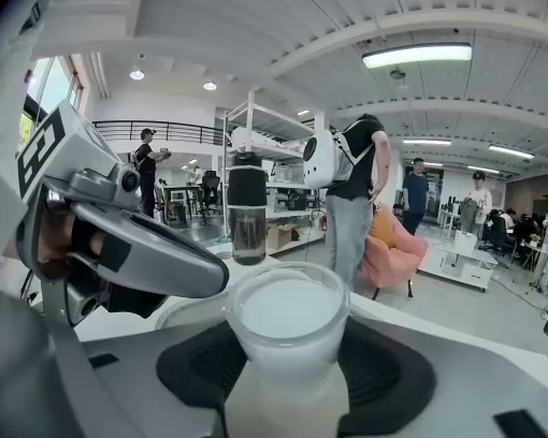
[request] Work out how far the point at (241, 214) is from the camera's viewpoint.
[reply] roughly 36.0 cm
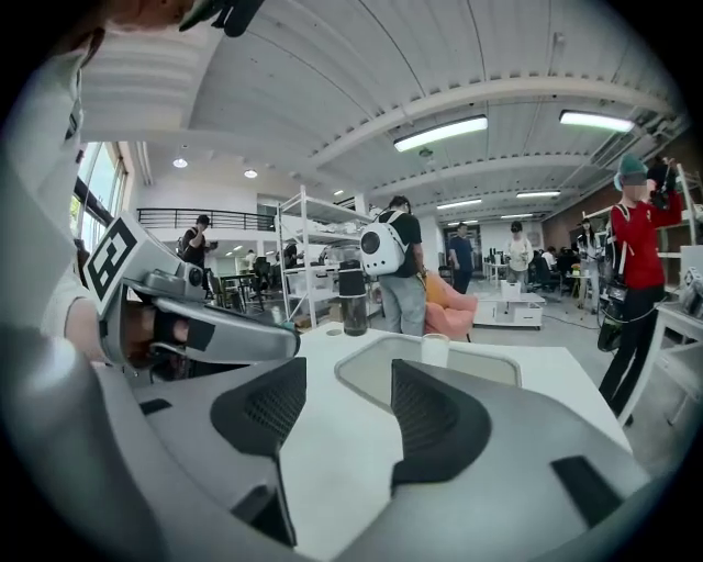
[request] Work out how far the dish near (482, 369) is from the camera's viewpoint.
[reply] roughly 27.9 cm
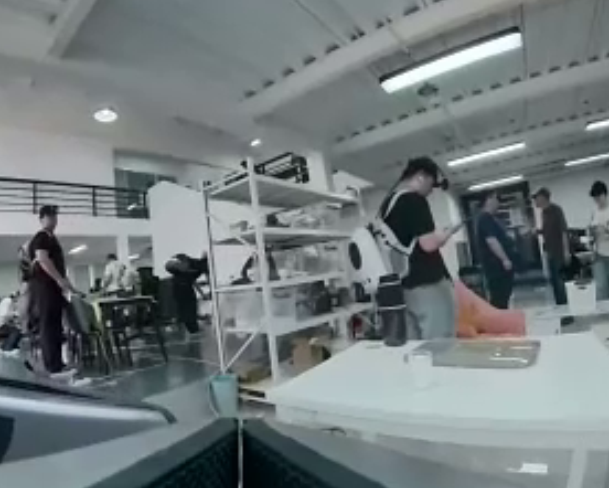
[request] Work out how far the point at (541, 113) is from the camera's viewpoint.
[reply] roughly 443.9 cm
